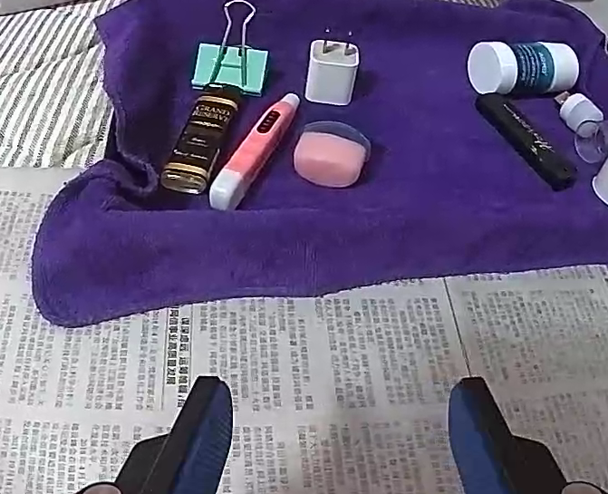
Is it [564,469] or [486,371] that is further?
[486,371]

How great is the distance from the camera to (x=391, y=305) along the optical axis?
23.9cm

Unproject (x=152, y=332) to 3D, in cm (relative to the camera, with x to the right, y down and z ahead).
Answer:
(-6.1, 3.4, 21.8)

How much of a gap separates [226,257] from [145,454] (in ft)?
0.431

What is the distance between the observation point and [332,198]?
0.268m

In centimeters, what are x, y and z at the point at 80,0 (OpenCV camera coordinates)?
(-18.1, -19.5, 38.9)

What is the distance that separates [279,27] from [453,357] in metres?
0.240

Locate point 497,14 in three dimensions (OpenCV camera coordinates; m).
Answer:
(0.140, -0.171, 0.367)

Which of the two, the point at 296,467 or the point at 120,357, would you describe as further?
the point at 120,357

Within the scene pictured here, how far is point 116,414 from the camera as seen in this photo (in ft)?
0.632

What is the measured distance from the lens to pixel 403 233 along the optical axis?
0.222 metres

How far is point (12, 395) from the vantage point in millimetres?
190

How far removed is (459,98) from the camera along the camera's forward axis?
340 mm

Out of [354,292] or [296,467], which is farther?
[354,292]

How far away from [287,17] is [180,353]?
0.778 feet

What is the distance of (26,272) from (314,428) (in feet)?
0.464

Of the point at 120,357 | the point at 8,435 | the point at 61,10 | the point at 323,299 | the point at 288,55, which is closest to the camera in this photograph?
the point at 8,435

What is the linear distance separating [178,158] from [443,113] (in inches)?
6.39

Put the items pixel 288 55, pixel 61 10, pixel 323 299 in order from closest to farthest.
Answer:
pixel 323 299 < pixel 288 55 < pixel 61 10

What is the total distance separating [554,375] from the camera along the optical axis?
0.221 metres

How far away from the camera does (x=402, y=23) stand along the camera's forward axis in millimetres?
359

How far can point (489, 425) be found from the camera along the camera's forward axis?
95 mm

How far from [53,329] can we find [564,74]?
343mm
